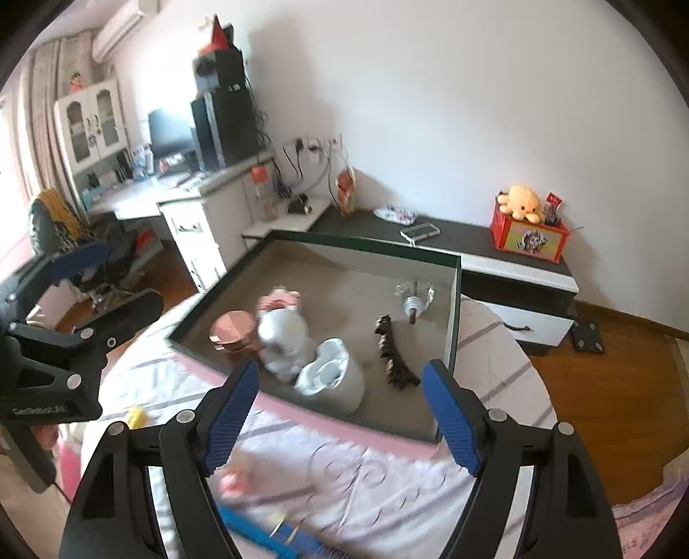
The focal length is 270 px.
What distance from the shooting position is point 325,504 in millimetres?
166

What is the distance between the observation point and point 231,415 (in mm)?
81

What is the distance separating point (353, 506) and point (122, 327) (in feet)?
0.67

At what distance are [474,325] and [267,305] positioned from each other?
0.25 m

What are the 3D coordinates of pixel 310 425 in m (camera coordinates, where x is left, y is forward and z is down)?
(0.025, 0.210, 0.114)

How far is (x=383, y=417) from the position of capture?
219 millimetres

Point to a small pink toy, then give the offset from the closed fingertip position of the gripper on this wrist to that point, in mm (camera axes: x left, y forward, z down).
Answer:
(235,482), offset (86, 37, 118)

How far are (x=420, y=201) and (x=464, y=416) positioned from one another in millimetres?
1216

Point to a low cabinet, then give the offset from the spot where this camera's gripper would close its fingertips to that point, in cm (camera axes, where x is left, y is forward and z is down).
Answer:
[495, 254], offset (-62.6, 79.4, -19.8)

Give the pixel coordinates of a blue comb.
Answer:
(259,533)

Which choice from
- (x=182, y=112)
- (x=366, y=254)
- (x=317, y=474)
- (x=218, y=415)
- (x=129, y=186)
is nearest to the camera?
(x=218, y=415)

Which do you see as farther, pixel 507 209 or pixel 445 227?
pixel 445 227

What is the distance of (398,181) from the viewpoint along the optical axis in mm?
1115

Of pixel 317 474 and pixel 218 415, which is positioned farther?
pixel 317 474

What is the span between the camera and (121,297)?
4.889 ft

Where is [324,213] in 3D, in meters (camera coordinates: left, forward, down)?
(0.071, 1.241, -0.389)

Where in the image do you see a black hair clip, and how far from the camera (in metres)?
(392,353), 0.261 metres

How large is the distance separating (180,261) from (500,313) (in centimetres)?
213.7

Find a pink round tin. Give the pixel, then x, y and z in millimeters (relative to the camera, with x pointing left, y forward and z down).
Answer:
[233, 329], at (104, 247, 35)

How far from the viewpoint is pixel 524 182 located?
34.76 inches

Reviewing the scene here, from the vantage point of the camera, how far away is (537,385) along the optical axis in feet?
0.71

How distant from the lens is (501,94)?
681mm

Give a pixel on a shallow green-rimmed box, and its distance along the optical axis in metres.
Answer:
[370, 250], 0.351 metres
